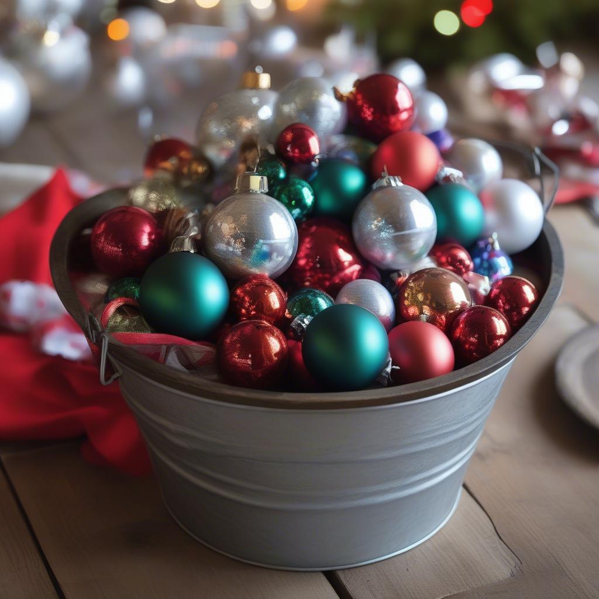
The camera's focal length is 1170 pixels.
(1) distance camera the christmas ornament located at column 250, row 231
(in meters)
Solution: 0.811 m
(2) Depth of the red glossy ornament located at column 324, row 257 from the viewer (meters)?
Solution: 0.853 m
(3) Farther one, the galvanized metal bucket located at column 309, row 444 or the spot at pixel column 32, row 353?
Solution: the spot at pixel column 32, row 353
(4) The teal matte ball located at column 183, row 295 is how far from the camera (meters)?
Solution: 0.786 m
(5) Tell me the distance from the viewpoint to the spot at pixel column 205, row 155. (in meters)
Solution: 0.955 m
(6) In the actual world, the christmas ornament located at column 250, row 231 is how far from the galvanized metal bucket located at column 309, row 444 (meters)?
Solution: 0.158 m
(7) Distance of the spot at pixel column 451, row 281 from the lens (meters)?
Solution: 0.836 m
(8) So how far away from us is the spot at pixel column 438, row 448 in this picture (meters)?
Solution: 0.797 m
